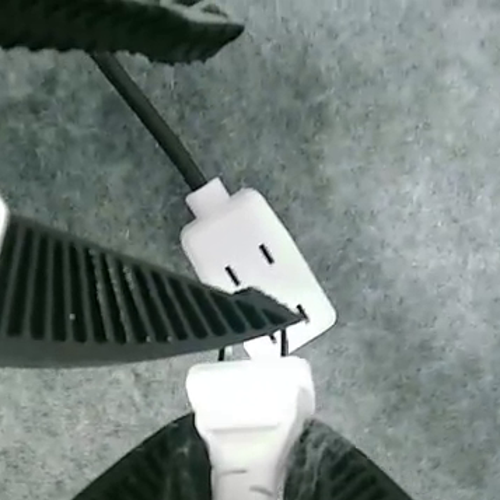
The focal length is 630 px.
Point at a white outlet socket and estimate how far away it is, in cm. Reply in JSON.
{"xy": [251, 258], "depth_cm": 19.0}
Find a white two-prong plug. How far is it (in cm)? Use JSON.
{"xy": [247, 412], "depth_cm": 11.1}
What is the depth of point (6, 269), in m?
0.095
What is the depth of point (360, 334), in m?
0.222
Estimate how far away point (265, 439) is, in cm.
11.1
